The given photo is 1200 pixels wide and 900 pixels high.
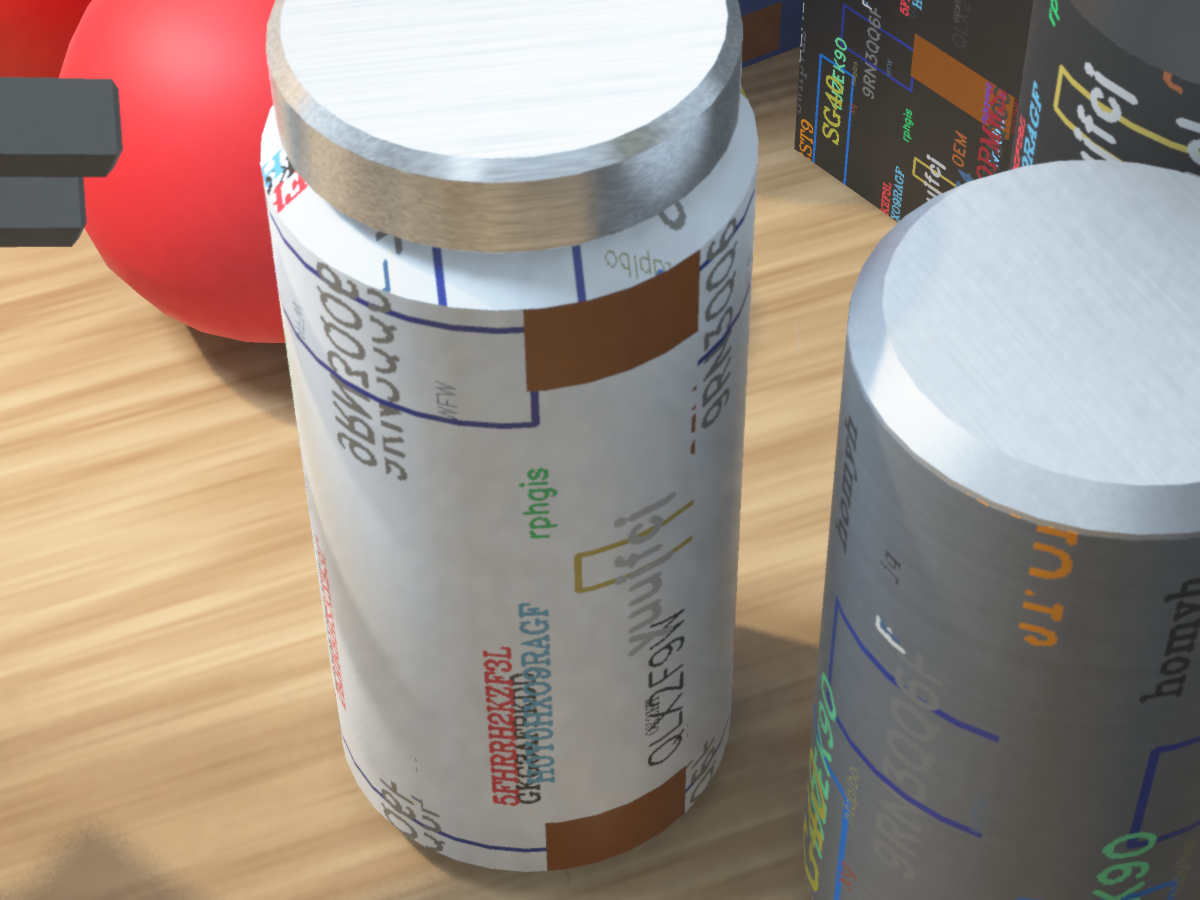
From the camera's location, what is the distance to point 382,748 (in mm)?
382

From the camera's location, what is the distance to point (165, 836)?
40.2cm

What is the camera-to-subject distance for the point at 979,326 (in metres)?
0.31

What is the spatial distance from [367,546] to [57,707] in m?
0.10

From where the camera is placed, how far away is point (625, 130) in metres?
0.29

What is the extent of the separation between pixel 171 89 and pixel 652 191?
0.505 ft

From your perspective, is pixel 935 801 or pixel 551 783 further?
pixel 551 783

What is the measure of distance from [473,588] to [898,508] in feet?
0.21

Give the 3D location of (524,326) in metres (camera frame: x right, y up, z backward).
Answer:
(-0.009, 0.015, -0.304)

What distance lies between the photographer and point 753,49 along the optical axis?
53.4cm

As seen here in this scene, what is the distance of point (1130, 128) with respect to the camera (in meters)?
0.34

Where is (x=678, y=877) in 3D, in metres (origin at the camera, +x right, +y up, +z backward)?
(0.012, -0.068, -0.396)

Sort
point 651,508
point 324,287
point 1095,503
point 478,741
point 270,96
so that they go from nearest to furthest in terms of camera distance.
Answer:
point 1095,503 < point 324,287 < point 651,508 < point 478,741 < point 270,96

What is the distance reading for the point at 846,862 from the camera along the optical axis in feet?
1.20

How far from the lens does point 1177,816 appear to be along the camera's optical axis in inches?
13.12

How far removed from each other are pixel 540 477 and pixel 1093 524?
0.243 ft

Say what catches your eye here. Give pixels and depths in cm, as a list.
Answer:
- jar (519, 401): 31.3 cm

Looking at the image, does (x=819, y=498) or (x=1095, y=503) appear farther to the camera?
(x=819, y=498)
